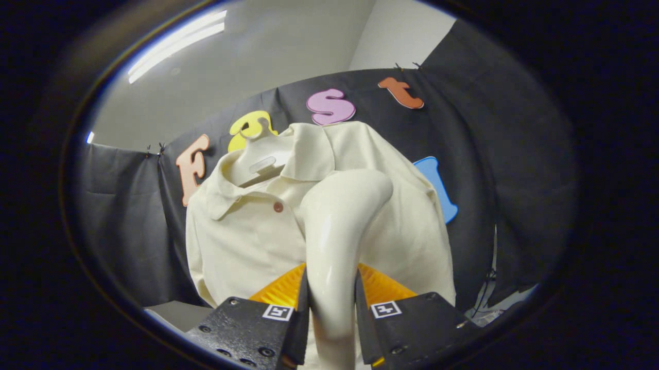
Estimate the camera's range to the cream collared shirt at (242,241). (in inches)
8.1
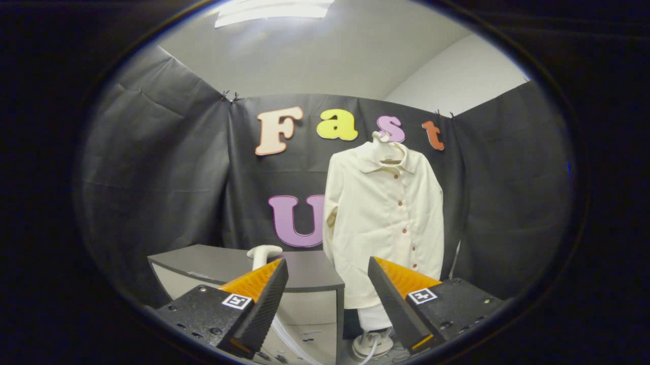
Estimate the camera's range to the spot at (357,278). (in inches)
16.2
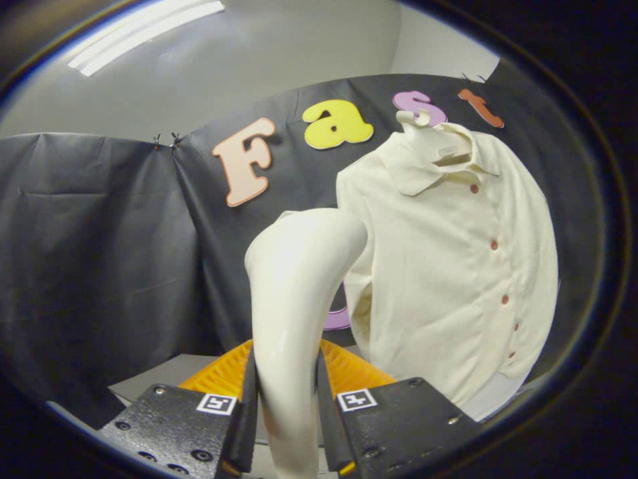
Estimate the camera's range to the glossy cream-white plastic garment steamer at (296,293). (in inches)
4.3
